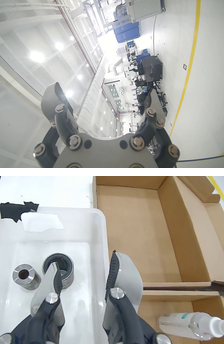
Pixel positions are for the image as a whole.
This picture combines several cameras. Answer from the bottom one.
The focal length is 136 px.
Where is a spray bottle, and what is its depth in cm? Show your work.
Location: (192, 324)
Opposite edges: (196, 339), (202, 312)
Size in pixels = √((202 − 196)² + (339 − 312)²) = 28 px
Actual size ≈ 4.1 cm
Depth = focal length × actual size / size in pixels = 136 × 4.1 / 28 = 19.9 cm
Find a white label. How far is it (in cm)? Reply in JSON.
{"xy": [42, 222], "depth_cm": 26.0}
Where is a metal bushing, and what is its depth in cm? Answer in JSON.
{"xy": [25, 277], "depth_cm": 24.7}
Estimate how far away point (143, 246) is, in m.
0.34
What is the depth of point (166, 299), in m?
0.28
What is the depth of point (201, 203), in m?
0.44
